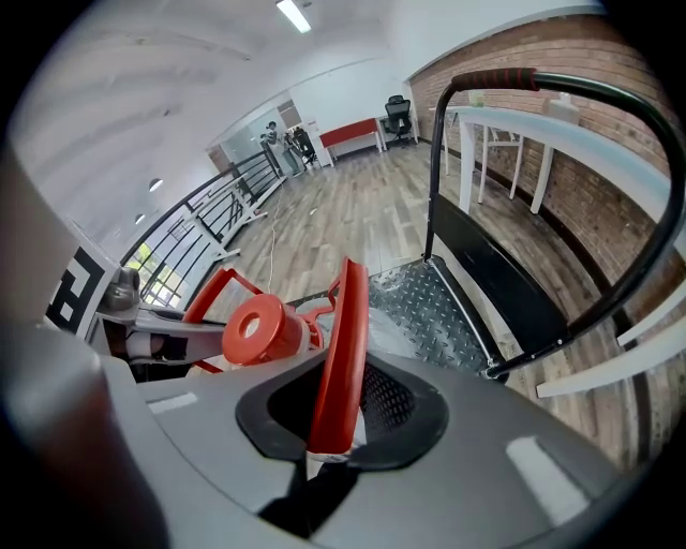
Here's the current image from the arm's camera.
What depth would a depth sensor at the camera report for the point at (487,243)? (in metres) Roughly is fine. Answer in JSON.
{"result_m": 0.3}
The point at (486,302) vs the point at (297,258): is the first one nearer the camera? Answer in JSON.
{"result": true}
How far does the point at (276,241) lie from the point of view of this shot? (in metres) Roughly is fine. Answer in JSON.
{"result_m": 1.6}
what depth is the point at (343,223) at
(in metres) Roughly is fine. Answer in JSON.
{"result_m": 1.4}
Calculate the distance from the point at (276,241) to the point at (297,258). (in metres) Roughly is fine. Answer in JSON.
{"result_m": 0.5}
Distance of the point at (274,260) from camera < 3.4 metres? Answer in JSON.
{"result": true}
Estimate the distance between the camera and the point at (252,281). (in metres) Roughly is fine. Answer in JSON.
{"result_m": 1.3}
